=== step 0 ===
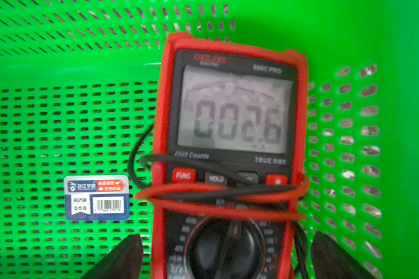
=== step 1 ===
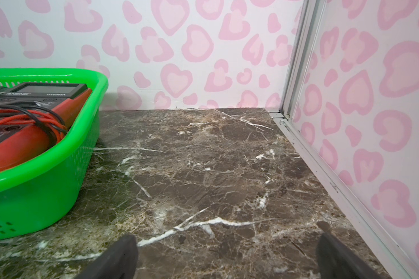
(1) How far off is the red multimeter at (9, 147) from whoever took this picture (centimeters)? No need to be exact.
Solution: 15 centimeters or so.
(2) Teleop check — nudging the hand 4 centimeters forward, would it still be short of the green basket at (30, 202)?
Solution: Yes.
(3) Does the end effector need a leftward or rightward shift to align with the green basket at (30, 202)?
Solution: left
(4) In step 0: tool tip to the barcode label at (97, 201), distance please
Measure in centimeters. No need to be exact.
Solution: Estimated at 12 centimeters.
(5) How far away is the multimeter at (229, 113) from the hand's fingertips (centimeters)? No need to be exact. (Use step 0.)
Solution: The multimeter at (229, 113) is 6 centimeters away.
